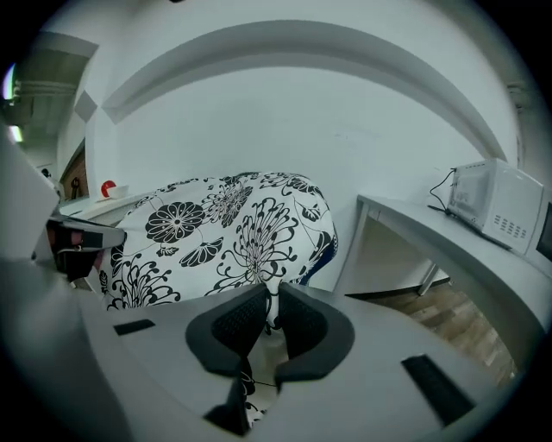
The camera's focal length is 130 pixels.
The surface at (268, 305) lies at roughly 90 mm from the camera.
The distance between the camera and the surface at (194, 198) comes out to 177 mm.
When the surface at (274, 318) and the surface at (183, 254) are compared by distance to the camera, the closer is the surface at (274, 318).
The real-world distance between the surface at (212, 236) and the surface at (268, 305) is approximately 104 mm.
